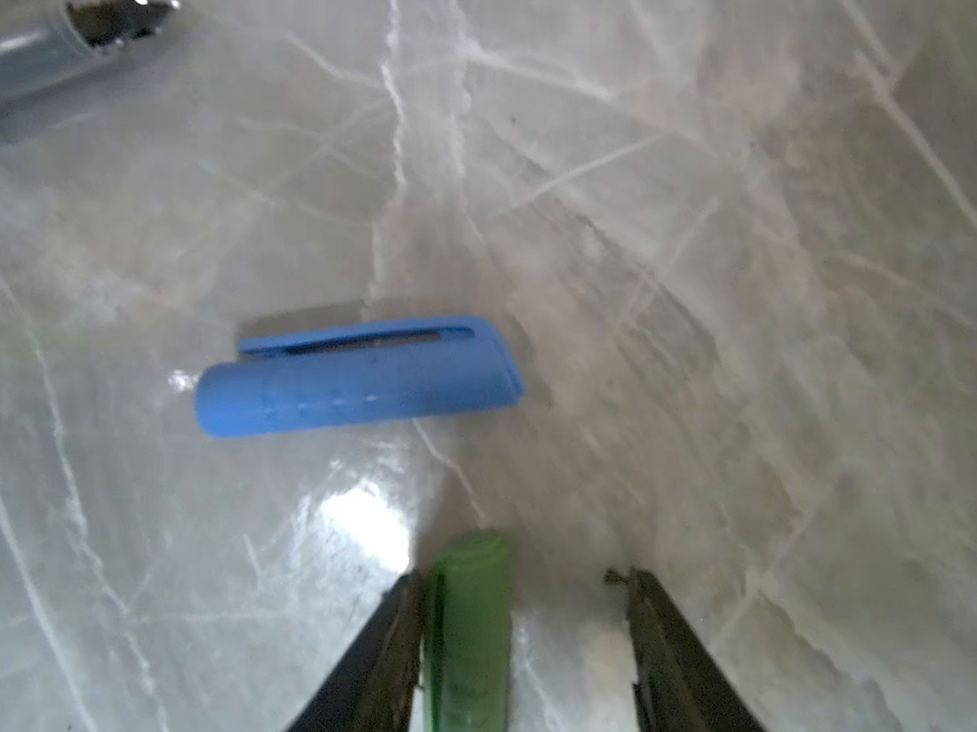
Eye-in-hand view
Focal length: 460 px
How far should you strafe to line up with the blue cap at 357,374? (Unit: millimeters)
28 left
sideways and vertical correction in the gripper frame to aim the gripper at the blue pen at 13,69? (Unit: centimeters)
8.9 left, then 9.1 up
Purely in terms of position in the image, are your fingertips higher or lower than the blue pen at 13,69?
lower
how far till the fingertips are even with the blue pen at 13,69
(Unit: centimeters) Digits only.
3.2
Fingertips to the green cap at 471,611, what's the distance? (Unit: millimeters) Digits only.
10
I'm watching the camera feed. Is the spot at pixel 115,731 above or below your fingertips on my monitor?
below
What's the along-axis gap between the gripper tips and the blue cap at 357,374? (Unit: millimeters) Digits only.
9
